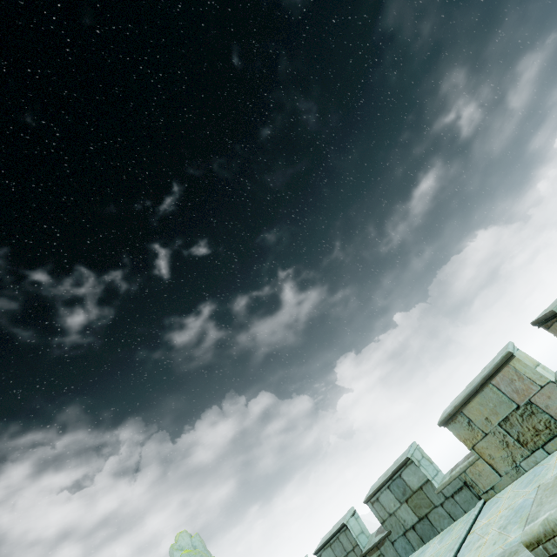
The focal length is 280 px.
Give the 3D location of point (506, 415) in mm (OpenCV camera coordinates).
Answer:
(4469, 2692, 5469)

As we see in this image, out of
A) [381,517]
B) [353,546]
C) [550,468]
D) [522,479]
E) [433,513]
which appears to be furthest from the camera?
[353,546]

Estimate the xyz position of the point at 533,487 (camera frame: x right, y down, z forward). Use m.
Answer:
(4.03, 3.31, 4.41)

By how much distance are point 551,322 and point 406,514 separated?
571 cm

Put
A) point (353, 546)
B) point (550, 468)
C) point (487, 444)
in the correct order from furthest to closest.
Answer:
point (353, 546)
point (487, 444)
point (550, 468)

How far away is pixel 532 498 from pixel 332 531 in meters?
7.24

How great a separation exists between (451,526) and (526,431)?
9.40 feet

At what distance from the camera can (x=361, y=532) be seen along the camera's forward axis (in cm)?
844

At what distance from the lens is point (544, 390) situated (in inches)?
199

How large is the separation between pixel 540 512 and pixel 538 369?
382 cm

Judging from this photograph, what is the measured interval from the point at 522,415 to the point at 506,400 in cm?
31

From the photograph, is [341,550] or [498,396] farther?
[341,550]

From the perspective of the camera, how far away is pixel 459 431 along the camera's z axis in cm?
610

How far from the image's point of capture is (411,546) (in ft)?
22.7

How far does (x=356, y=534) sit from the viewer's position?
328 inches

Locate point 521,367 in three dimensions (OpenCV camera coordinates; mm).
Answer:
(4613, 1692, 5281)

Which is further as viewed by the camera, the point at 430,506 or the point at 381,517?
the point at 381,517

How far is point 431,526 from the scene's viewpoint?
21.5 feet

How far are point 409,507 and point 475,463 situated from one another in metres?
2.29

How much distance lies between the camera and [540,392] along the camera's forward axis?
5078mm

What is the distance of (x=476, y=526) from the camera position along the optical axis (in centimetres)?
501

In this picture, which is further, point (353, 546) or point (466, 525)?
point (353, 546)

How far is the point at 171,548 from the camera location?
4041 centimetres
